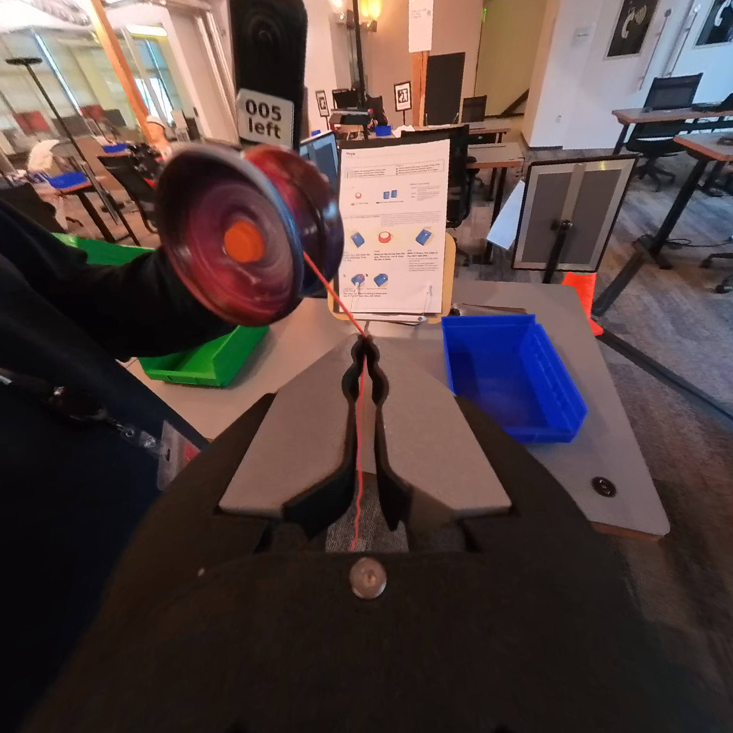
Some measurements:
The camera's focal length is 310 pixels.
Operator: Point [48, 154] — depth? I need it in m.
Robot: 3.6 m
Operator: Let me check the distance from point [600, 304] to point [540, 335]. I need it in m.
Robot: 1.9 m
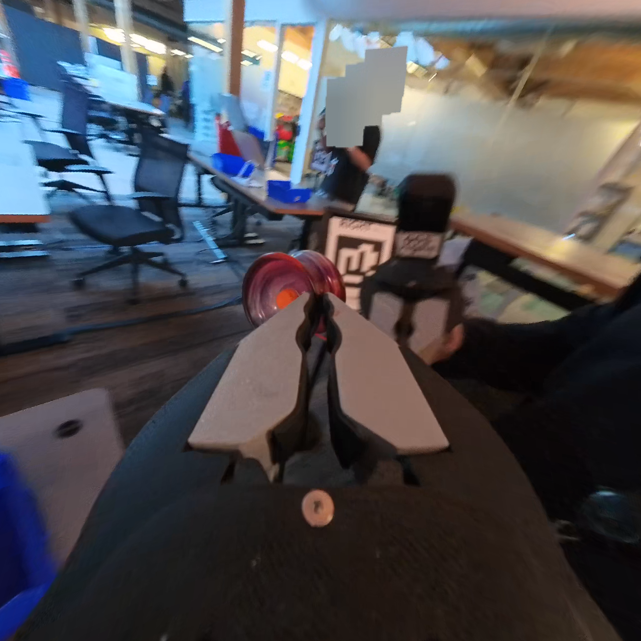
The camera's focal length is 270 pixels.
Operator: Point [62, 63] — depth? I need it in m.
Robot: 4.9 m
Operator: Let me check the distance from point [62, 63] to point [53, 388]. I need it in m.
Robot: 7.1 m
